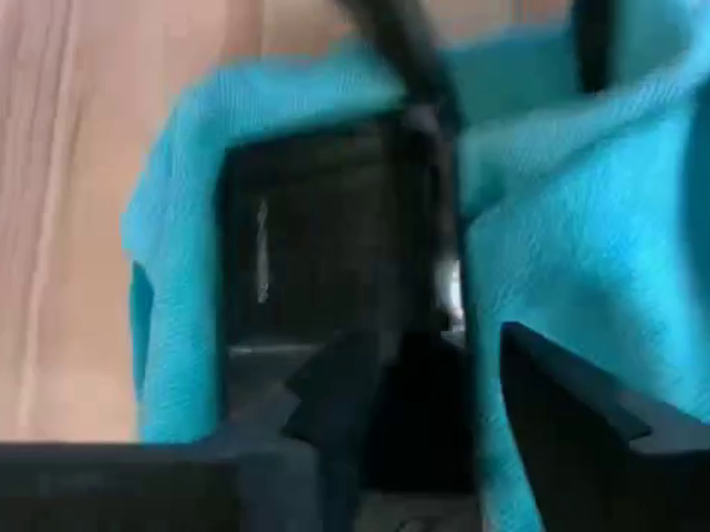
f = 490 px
(1) If a curtain were drawn across the photo starting from the left edge, would the cloth near (673,222) be hidden before the centre is?
Solution: no
(2) If the image were rotated by two quarter turns, would the cloth near (673,222) sit on the right or left?
Solution: left
